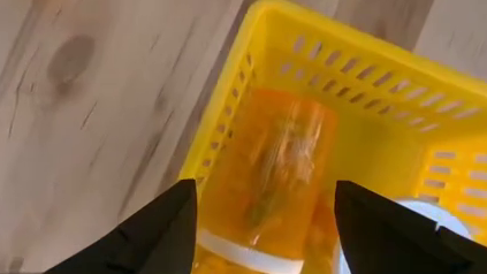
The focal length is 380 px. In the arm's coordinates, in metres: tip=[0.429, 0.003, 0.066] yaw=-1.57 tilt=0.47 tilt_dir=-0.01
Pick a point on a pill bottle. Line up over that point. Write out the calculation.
Pill bottle: pixel (266, 168)
Spot straight below the gripper: (263, 187)
Offset right in the picture: about 0.001 m
Offset up in the picture: about 0.007 m
Picture right, in the arm's axes = (cos(yaw), sin(yaw)) = (cos(-1.57), sin(-1.57)) = (0.001, -1.000)
Picture up, in the arm's axes = (-sin(yaw), cos(yaw)) = (1.000, 0.001)
Move = offset right * picture right + offset up * picture up = 0.001 * (0.001, -1.000) + 0.007 * (1.000, 0.001) = (0.007, -0.001) m
Goal = tip + move = (0.429, 0.003) + (0.007, -0.001) = (0.436, 0.002) m
Length of the move = sqrt(0.007^2 + (-0.001)^2) = 0.007 m
Lined up already (within 0.02 m)? 0.007 < 0.02, so yes
